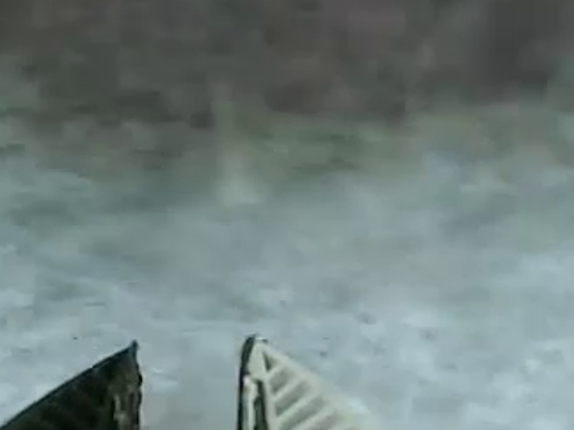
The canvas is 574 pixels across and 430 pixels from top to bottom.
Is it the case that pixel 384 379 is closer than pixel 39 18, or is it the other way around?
pixel 39 18

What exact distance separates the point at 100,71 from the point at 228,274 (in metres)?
0.038

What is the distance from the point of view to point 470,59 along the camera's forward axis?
12.1cm

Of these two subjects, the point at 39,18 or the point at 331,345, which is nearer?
the point at 39,18

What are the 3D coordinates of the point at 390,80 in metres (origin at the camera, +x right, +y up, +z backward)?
(0.015, 0.019, -0.121)

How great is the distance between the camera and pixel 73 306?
12.9 centimetres

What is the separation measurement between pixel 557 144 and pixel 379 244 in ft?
0.096

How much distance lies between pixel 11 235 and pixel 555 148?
8.4 cm

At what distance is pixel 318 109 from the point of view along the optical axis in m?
0.121

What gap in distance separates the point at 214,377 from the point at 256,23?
58 mm

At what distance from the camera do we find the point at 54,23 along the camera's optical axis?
114mm

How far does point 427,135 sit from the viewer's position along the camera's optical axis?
12.4 cm

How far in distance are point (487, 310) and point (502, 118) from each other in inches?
1.23

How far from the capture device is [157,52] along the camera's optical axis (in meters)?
0.116

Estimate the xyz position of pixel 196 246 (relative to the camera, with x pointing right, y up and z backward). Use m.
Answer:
(-0.014, -0.005, -0.127)

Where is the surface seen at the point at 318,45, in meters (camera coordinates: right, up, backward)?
(0.004, 0.024, -0.118)

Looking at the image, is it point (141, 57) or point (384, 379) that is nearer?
point (141, 57)

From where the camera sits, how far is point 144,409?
0.446ft

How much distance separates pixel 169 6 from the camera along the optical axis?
0.114 metres

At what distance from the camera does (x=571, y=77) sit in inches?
4.84

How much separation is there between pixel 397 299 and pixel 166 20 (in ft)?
0.187
